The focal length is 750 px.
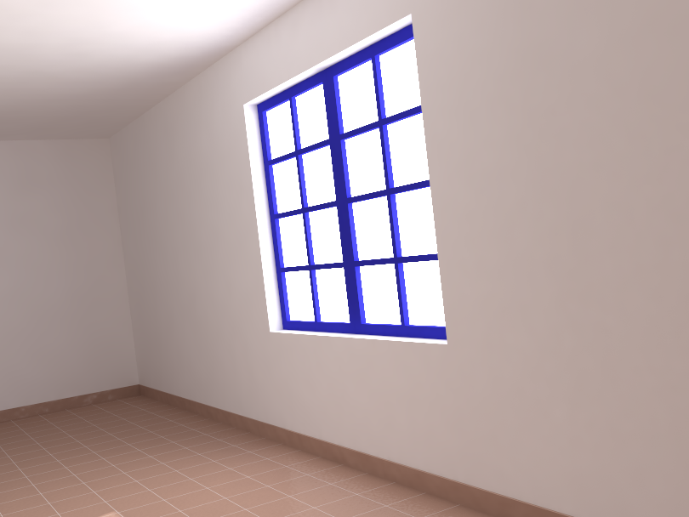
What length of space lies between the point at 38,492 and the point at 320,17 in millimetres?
3033

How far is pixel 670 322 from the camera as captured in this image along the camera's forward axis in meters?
2.37

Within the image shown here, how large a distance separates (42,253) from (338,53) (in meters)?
4.24

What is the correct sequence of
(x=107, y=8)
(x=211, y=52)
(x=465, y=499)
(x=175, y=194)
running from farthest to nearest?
(x=175, y=194) → (x=211, y=52) → (x=107, y=8) → (x=465, y=499)

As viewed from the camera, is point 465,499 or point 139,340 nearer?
point 465,499

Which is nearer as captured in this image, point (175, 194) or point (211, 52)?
point (211, 52)

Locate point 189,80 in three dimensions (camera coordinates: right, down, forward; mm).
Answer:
(-1109, -1271, 5383)

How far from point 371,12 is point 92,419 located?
430 centimetres

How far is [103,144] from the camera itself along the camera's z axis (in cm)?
721

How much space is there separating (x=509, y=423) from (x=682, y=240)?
1065 mm

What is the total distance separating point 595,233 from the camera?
2.57 m

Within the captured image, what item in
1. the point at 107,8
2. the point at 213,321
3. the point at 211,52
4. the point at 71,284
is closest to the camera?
the point at 107,8

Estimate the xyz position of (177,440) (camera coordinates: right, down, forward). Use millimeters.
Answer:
(-1145, 1250, 5105)

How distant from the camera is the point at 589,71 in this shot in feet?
8.30

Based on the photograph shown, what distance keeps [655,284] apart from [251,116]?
2.97m

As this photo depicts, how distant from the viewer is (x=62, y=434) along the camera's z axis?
572 cm

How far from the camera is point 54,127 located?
6408 millimetres

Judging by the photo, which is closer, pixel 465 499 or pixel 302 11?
pixel 465 499

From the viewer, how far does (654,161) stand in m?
2.36

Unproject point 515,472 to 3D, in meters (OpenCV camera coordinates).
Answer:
(0.68, 0.85, 3.01)

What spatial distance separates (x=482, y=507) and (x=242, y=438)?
2199mm

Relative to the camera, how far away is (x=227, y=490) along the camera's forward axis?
3.86 m

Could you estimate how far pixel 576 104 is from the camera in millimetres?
2589
